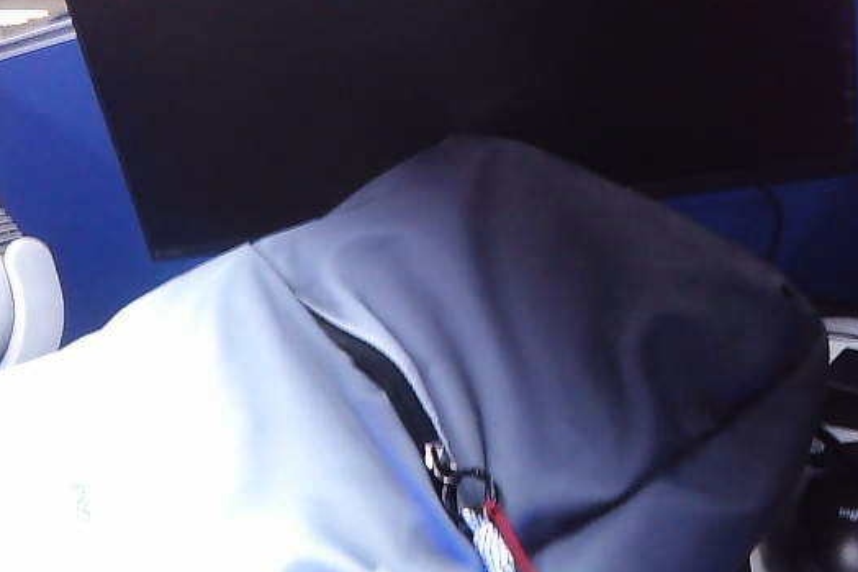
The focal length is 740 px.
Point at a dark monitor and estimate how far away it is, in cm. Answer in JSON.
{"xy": [274, 56], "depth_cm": 63.0}
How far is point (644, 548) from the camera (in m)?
0.30
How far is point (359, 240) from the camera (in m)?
0.40
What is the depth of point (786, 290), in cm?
32.4
